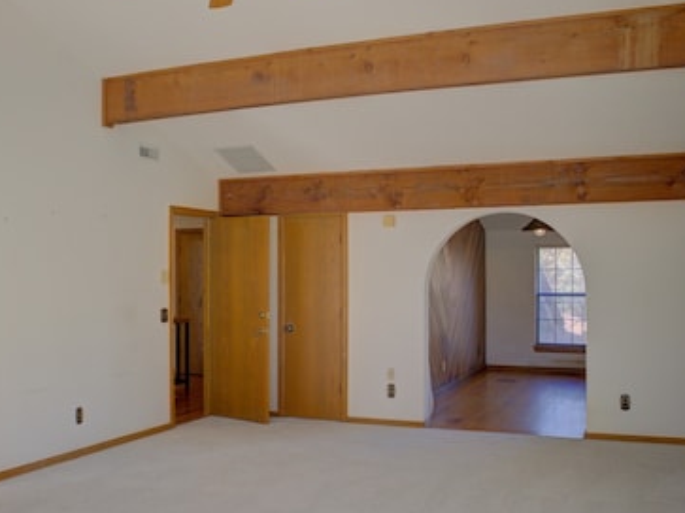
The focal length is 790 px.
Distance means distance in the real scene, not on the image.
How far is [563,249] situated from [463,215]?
15.2 feet

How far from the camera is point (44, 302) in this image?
18.3 ft

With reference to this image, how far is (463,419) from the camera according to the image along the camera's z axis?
781 cm

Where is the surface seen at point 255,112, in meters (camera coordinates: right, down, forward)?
(-0.73, -1.21, 6.61)

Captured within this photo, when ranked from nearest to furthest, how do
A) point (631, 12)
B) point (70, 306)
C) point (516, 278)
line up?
point (631, 12), point (70, 306), point (516, 278)

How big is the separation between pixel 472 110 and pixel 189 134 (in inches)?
99.6

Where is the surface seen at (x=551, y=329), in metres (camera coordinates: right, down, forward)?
(2.91, 1.02, 11.52)

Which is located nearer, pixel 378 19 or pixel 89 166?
pixel 378 19

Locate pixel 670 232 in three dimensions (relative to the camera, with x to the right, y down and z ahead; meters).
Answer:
(2.68, -0.19, 6.88)

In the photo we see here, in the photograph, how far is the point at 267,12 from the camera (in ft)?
16.6

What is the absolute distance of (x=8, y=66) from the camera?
5.31m

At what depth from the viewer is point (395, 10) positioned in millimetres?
4947

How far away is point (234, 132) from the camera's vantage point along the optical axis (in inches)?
276

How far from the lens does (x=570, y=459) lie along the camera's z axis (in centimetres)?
624

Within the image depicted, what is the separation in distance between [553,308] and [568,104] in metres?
6.04

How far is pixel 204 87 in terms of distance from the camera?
5.84m

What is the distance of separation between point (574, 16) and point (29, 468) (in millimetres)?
4636

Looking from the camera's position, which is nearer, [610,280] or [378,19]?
[378,19]

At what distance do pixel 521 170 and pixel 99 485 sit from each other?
14.3 feet

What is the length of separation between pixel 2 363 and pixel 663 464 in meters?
4.80

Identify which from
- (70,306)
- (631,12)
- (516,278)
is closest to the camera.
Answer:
(631,12)

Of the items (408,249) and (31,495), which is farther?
(408,249)

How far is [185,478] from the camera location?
5.36m
